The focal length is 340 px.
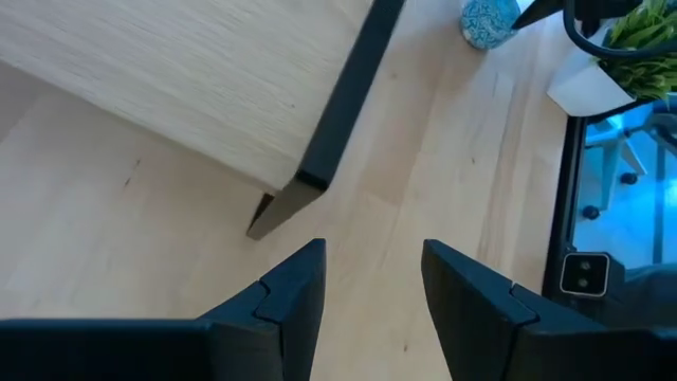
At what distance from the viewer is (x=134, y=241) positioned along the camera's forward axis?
23.5 cm

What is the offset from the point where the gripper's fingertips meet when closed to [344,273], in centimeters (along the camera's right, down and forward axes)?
(-0.8, 4.7, 17.6)

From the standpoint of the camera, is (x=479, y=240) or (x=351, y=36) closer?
(x=351, y=36)

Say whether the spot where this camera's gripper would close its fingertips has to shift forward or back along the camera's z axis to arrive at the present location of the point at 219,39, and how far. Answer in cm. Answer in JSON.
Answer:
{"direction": "forward", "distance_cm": 2.5}

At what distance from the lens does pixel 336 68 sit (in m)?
0.151

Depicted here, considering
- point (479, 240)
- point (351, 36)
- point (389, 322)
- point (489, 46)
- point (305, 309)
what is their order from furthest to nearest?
point (489, 46) → point (479, 240) → point (389, 322) → point (351, 36) → point (305, 309)

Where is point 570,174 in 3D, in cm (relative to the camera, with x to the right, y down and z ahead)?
(27.7, -2.4, 41.1)

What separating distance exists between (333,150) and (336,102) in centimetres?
1.7

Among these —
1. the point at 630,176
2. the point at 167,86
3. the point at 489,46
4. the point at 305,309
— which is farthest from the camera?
the point at 630,176

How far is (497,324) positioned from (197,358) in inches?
2.07

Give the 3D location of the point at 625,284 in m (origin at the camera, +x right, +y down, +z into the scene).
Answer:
(0.273, 0.087, 0.325)

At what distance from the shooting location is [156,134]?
12.1 centimetres

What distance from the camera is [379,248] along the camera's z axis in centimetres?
30.2

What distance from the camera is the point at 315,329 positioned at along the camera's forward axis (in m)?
0.088

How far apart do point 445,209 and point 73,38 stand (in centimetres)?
30.1

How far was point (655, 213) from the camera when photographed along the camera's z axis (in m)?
1.819

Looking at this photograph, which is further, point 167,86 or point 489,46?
point 489,46

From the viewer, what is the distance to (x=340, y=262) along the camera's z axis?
286 mm

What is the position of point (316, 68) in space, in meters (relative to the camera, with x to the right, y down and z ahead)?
(-0.011, -0.054, 0.147)

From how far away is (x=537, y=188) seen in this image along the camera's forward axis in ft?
1.277

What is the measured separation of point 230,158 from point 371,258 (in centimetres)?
19.5

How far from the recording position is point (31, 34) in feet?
0.366

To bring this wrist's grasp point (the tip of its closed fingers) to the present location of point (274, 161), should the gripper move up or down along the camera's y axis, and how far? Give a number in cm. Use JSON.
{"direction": "up", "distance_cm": 3.2}

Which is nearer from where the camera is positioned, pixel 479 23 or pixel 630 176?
pixel 479 23

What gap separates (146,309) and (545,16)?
0.432 meters

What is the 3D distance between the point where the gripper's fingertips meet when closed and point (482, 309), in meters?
0.045

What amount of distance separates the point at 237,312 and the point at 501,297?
5.0 centimetres
